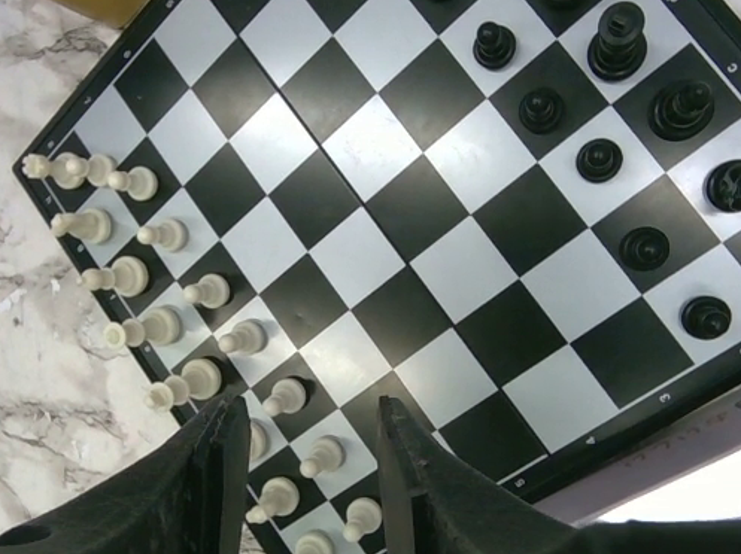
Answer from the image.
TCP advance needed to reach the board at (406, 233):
12 centimetres
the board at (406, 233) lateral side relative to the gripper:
Right
